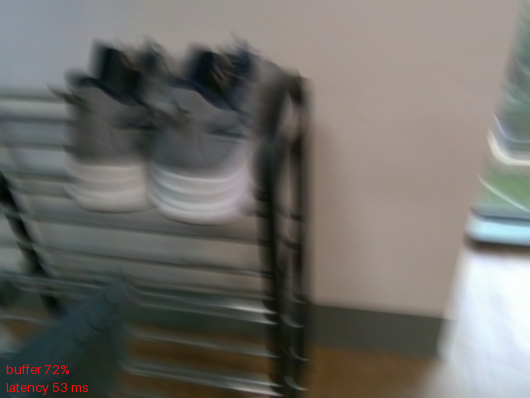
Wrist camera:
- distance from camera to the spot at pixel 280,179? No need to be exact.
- 409 millimeters
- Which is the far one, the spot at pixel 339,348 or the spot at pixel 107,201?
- the spot at pixel 339,348
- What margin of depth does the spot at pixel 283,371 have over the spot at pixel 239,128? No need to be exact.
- 146 millimeters
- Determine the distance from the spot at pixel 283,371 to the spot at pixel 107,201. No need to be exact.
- 272 millimeters
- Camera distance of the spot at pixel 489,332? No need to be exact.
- 940 millimeters
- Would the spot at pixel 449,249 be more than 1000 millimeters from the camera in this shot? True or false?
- false
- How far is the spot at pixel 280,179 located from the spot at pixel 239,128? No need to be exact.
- 54 millimeters
